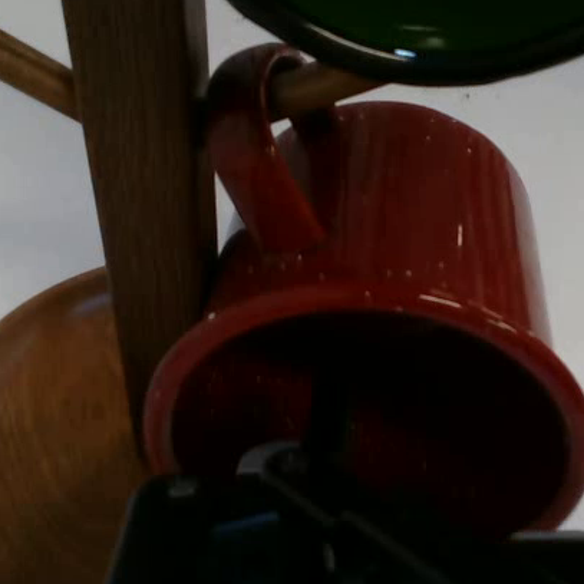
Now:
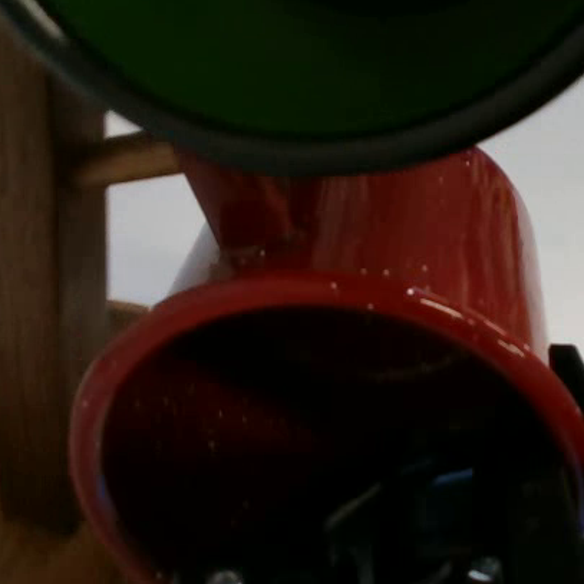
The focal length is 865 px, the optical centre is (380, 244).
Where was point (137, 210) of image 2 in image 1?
hidden
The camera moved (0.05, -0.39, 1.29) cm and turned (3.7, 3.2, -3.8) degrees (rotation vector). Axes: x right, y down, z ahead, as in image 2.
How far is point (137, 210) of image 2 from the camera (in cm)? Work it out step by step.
Match in image 1: hidden, so can't triangulate
Estimated depth ≈ 38.4 cm
